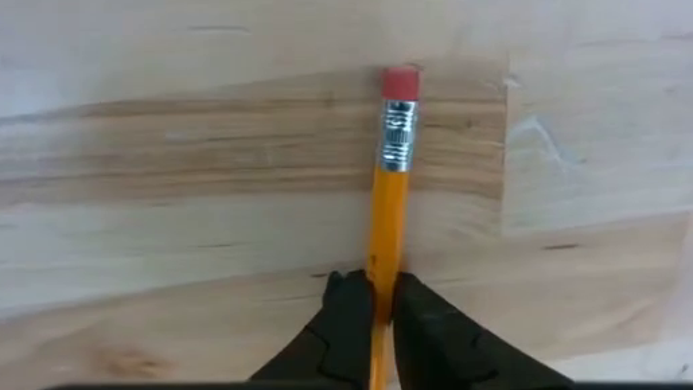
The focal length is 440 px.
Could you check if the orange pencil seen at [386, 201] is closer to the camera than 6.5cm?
nope

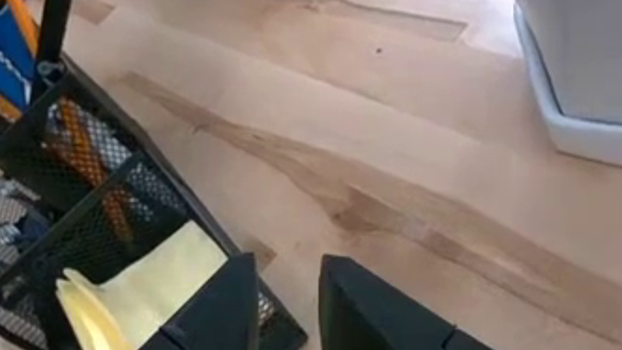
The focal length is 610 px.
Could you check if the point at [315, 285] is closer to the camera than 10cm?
nope

